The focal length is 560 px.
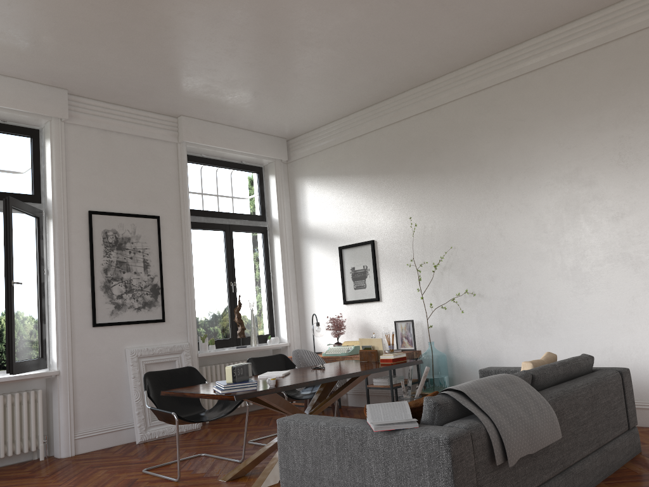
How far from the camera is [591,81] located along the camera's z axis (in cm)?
557

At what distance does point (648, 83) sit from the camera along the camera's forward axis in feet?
17.1

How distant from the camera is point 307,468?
323 centimetres

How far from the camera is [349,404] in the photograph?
772cm

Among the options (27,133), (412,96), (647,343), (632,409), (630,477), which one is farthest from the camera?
(412,96)

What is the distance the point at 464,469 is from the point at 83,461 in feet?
14.5

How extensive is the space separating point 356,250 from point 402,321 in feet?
4.26

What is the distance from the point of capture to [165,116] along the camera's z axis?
725 cm

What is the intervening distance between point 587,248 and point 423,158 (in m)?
2.27

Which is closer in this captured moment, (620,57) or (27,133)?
(620,57)

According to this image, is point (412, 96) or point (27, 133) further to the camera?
point (412, 96)

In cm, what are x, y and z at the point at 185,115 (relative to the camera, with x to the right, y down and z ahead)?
(-182, -183, 733)

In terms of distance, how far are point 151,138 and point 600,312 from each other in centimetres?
554

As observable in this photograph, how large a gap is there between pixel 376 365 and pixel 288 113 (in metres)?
3.91

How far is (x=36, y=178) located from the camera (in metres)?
6.31

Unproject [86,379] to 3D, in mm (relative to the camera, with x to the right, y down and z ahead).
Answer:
(-2607, 1355, 6155)

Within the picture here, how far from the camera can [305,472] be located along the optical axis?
3234mm

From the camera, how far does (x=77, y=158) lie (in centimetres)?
641

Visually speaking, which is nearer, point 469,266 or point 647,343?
point 647,343

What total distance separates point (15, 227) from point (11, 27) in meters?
1.91

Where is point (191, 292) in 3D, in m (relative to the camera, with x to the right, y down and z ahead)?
(-1.70, 0.46, 7.21)

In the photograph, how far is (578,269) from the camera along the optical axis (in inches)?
221

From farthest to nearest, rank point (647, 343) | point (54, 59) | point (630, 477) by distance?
point (54, 59) → point (647, 343) → point (630, 477)
